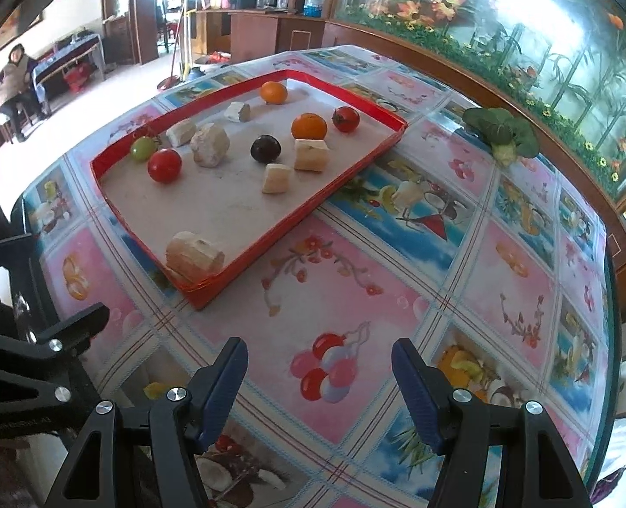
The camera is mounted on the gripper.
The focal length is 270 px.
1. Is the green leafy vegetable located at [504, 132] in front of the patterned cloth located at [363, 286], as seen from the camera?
no
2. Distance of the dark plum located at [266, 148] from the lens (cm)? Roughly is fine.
~22 cm
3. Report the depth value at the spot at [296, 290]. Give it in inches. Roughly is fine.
~7 in
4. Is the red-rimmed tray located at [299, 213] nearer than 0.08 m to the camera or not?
no
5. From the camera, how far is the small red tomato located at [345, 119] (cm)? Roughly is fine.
~26 cm
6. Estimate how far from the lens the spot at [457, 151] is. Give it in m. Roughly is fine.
~0.32 m
